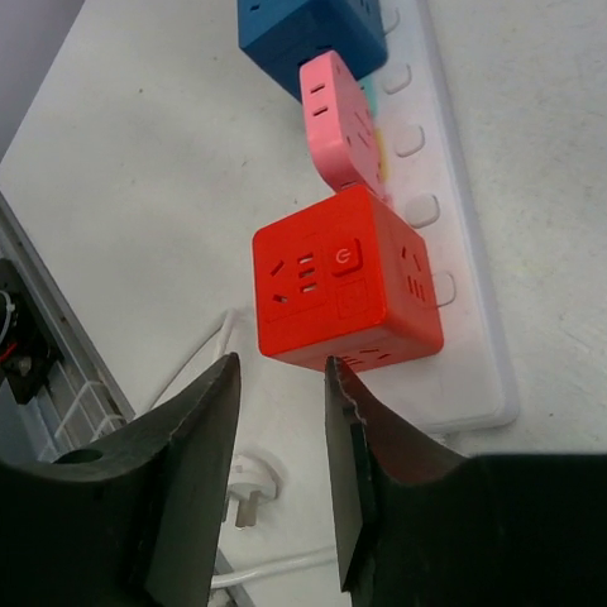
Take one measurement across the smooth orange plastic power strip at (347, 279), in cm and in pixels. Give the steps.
Actual size ≈ 7.8 cm
Endpoints: (256, 298), (427, 264)
Size in pixels = √((427 − 256)² + (298 − 264)²) = 174 px
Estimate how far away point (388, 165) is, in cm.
25.8
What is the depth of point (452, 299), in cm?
22.2
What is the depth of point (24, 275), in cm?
55.0
